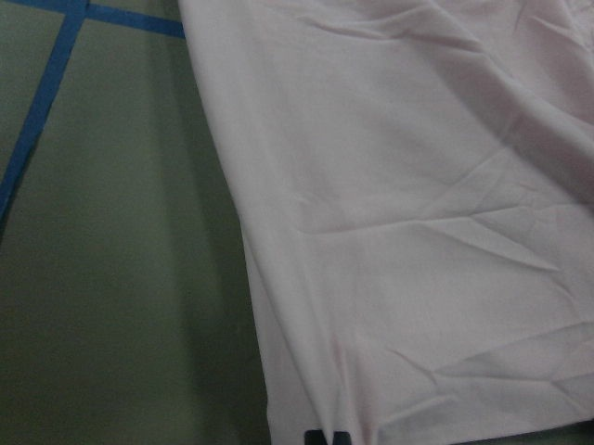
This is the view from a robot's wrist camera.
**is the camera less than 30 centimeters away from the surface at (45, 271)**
Yes

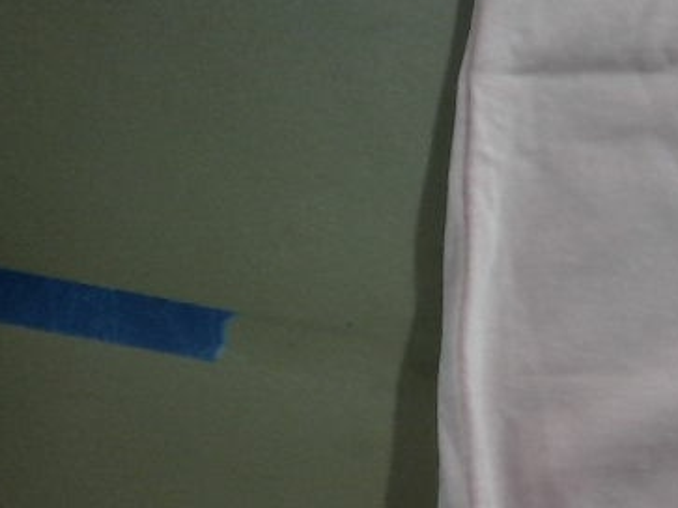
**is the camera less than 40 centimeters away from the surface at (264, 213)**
Yes

